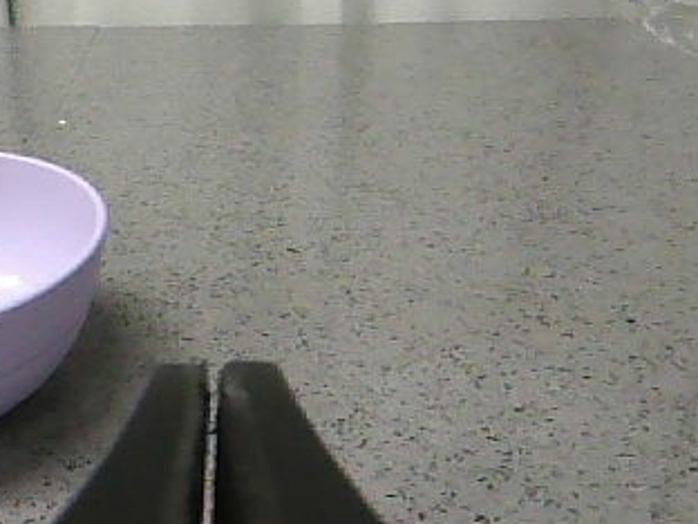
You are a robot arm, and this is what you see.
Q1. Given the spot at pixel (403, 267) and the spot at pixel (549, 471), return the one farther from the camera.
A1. The spot at pixel (403, 267)

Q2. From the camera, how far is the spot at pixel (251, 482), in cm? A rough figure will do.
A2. Approximately 9 cm

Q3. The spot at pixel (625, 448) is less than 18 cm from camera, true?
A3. Nope

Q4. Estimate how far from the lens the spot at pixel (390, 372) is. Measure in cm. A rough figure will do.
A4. Approximately 37 cm

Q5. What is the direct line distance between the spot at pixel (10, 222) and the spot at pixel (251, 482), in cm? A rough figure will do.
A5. Approximately 29 cm

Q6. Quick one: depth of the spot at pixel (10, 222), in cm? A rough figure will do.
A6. Approximately 37 cm

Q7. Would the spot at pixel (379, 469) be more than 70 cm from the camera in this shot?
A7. Nope

